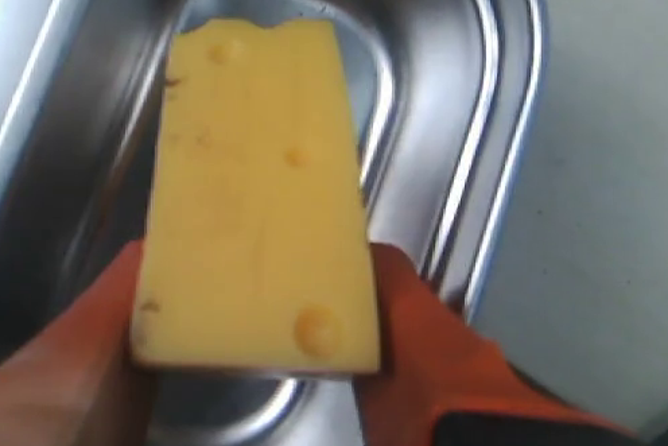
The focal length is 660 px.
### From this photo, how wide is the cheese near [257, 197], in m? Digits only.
0.033

